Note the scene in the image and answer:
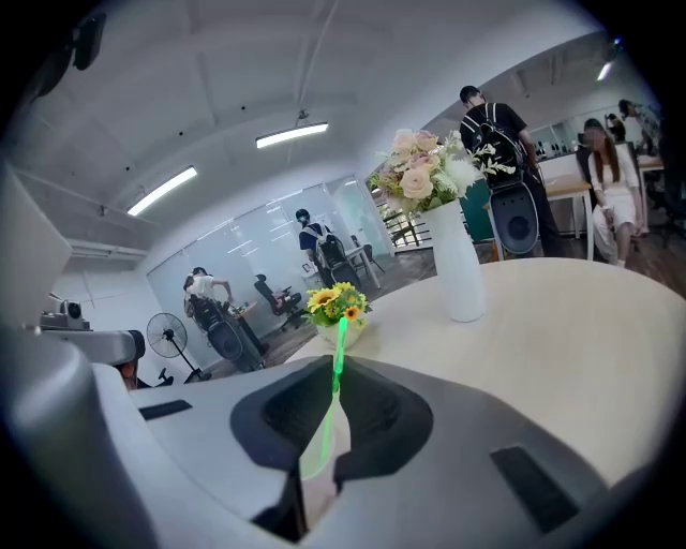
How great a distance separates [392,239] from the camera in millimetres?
3855

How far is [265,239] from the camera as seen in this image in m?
2.873

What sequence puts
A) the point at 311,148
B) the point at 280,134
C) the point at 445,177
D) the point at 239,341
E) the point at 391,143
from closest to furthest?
the point at 445,177
the point at 239,341
the point at 280,134
the point at 391,143
the point at 311,148

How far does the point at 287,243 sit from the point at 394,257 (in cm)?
244.5

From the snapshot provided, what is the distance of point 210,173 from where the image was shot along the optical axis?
7.572 feet

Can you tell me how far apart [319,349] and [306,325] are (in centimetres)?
229.4

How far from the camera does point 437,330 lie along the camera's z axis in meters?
0.303

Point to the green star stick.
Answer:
(341,341)

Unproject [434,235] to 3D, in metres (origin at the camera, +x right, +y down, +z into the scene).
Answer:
(0.171, -0.075, 0.266)

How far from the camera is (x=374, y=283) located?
8.403 feet

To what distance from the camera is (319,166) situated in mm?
3123

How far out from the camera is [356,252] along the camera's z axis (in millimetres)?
2445

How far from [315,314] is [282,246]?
2.883 meters

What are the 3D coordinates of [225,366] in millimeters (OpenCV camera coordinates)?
(-2024, 1576, 2281)

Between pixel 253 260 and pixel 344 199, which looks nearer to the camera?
pixel 253 260

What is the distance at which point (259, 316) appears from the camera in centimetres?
283.5

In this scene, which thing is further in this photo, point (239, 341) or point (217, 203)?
point (217, 203)

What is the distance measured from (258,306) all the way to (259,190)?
2.252 meters
